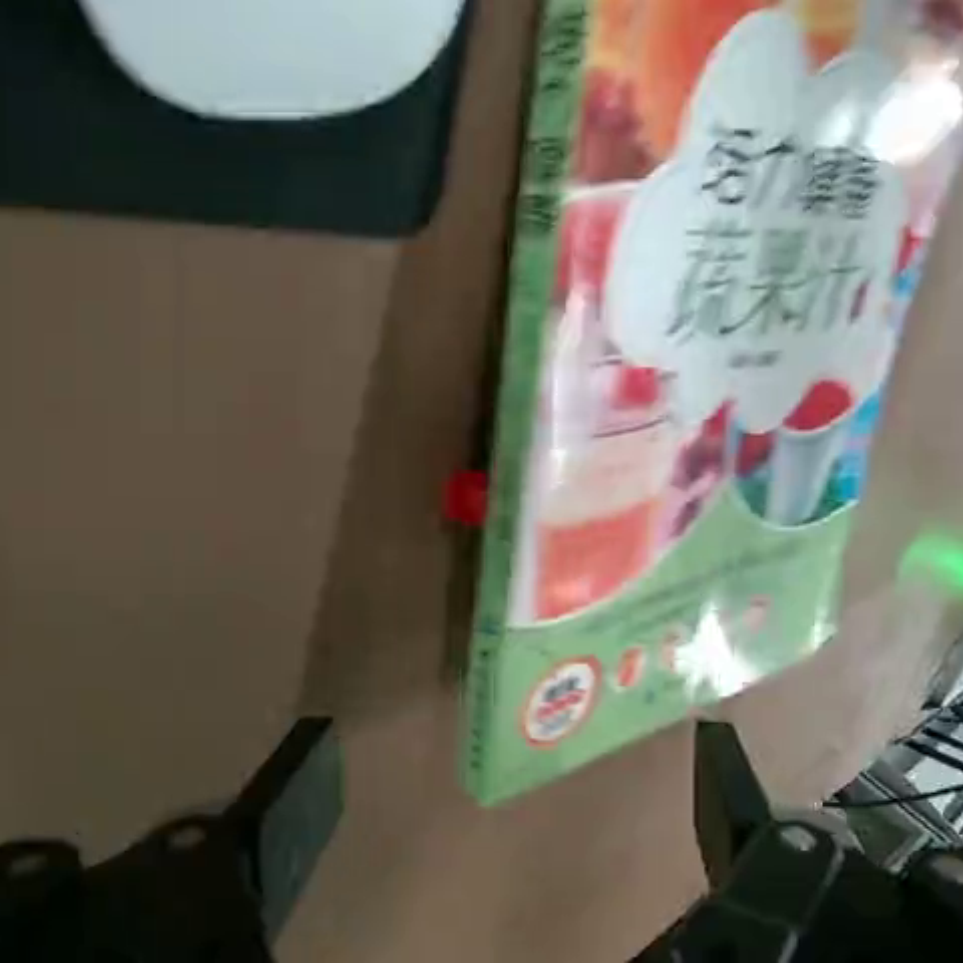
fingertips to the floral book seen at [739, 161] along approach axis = 5.2cm
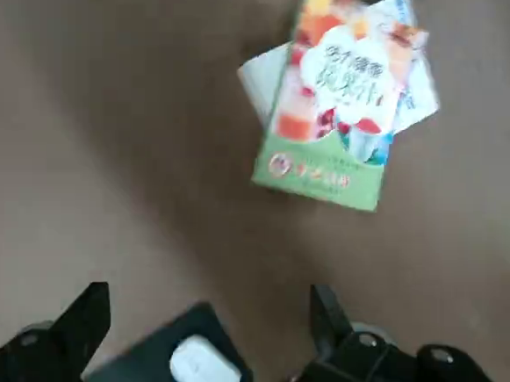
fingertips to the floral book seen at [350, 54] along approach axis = 29.9cm
